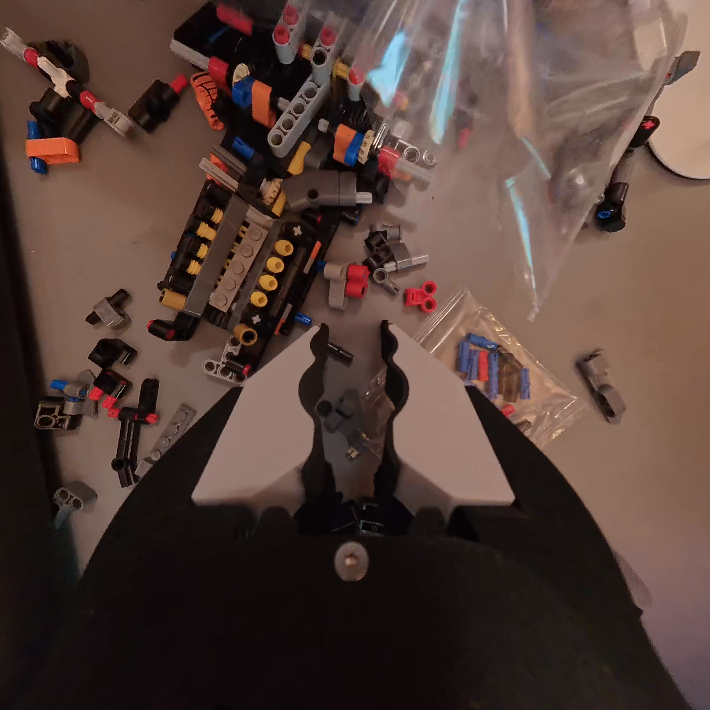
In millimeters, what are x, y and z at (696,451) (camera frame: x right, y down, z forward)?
(178, 50, 155)

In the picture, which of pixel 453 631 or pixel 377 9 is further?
pixel 377 9

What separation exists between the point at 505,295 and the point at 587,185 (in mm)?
59

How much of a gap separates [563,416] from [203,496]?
16.8 centimetres

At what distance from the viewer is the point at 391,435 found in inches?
3.04

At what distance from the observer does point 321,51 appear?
11.9 centimetres

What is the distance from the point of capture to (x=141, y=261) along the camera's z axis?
156 mm

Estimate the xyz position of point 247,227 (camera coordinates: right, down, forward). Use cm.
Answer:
(-5.0, -5.8, 13.7)

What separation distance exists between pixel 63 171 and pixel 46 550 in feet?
0.623

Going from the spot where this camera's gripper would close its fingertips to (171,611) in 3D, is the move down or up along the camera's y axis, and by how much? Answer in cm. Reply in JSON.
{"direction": "down", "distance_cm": 5.2}

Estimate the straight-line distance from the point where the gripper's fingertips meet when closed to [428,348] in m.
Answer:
0.040

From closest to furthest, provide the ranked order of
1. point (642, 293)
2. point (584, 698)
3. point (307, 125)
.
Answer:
point (584, 698), point (307, 125), point (642, 293)

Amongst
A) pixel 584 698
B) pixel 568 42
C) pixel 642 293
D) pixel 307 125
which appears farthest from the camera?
pixel 642 293

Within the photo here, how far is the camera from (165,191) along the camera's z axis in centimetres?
15.5

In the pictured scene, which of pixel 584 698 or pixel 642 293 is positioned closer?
pixel 584 698

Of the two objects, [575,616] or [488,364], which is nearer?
[575,616]

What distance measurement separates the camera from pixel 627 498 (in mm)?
156

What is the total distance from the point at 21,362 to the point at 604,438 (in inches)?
11.59

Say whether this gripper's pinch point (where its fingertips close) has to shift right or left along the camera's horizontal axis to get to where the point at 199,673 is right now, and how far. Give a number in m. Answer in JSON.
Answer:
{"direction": "left", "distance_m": 0.021}

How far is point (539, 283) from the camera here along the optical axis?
0.156 meters

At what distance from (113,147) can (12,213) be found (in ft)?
0.206

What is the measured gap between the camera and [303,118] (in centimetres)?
12.9

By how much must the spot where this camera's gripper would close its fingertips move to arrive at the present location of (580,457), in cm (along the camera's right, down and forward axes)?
(11.8, 6.8, 0.4)

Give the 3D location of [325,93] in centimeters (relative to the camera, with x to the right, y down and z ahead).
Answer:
(-1.3, -11.4, 13.0)

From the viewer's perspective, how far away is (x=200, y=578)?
0.047 m

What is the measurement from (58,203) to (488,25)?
21.5 cm

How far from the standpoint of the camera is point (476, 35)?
4.67 inches
